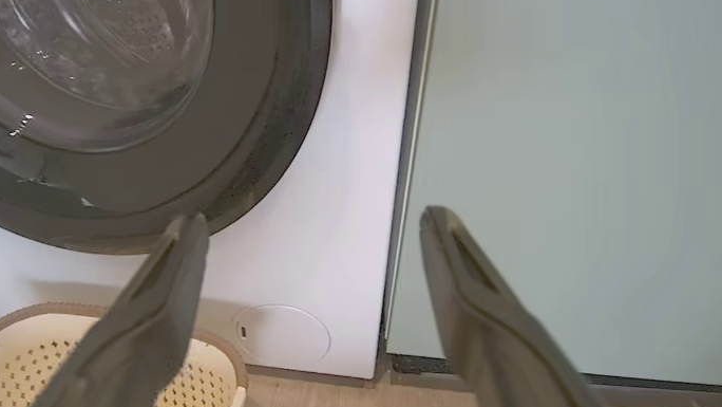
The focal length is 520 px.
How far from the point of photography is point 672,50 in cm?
39.8

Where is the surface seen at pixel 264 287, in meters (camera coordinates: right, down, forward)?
(-0.105, 0.090, 0.566)

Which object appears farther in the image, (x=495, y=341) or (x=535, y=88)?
(x=535, y=88)

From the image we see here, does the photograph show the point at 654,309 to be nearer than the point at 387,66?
No

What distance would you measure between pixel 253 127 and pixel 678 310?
0.46 m

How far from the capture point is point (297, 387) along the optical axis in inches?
26.14

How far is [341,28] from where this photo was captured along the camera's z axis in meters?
0.39

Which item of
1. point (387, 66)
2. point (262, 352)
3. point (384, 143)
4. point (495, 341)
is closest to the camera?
point (495, 341)

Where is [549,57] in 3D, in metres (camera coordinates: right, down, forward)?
(0.145, -0.112, 0.404)

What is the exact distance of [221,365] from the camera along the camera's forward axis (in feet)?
1.73

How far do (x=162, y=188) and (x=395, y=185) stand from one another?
21.1cm

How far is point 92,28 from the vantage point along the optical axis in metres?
0.42

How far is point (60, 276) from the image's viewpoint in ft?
1.91

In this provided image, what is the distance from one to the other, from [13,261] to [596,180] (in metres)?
0.62

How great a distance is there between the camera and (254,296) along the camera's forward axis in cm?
57.7

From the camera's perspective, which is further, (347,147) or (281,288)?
(281,288)

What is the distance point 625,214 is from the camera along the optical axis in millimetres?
489

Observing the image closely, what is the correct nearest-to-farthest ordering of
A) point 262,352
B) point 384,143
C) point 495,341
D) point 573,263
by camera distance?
point 495,341 → point 384,143 → point 573,263 → point 262,352

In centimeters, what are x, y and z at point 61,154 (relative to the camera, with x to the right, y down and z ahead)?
(-27.8, -4.4, 45.8)

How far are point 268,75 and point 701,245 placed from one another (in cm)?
42.5

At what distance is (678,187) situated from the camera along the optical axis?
1.544ft

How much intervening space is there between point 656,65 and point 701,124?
0.07m

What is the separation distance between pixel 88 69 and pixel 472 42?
0.33m
